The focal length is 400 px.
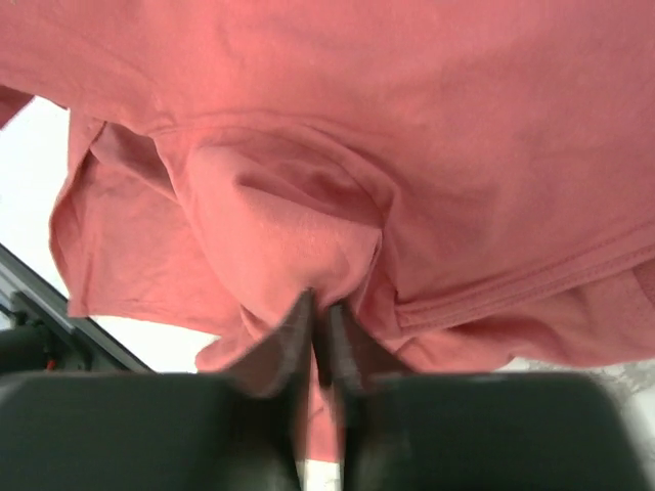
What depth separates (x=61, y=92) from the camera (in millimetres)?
251

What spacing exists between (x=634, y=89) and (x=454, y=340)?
0.401 ft

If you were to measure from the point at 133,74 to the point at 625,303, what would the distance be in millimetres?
290

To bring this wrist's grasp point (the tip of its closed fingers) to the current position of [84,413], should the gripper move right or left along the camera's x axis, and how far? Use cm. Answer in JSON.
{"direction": "left", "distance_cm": 1.8}

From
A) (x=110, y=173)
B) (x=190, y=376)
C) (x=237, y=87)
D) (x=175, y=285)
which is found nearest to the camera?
(x=190, y=376)

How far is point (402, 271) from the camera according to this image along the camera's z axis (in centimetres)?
17.9

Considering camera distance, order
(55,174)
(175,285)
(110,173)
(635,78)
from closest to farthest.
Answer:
1. (635,78)
2. (175,285)
3. (110,173)
4. (55,174)

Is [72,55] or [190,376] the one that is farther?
[72,55]

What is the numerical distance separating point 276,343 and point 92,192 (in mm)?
360

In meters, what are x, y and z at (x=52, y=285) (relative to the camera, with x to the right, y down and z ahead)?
(-0.325, 0.047, 0.472)

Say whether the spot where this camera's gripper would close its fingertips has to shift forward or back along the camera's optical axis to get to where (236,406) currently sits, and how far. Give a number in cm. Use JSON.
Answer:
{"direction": "back", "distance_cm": 11.2}

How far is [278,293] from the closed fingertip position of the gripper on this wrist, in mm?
22

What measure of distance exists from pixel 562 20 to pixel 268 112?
0.144 meters

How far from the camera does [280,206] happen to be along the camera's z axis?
0.159 metres

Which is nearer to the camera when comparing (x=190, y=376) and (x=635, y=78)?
(x=190, y=376)

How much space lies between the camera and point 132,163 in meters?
0.316

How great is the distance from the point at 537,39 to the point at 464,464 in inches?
6.87

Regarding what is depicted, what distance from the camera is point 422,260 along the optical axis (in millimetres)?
177

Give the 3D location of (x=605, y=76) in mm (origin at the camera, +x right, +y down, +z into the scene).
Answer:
(104, -64, 148)

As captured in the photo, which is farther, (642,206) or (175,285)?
(175,285)

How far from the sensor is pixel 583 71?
5.92 inches

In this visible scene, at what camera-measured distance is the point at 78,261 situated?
40.8 centimetres

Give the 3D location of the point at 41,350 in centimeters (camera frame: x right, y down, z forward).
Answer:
(-32.6, 11.9, 45.3)

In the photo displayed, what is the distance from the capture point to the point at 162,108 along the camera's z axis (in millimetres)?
258

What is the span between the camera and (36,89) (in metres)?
0.247

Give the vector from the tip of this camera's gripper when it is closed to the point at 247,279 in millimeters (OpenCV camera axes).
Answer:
(-33, -6, 28)

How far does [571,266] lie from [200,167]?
17.9 cm
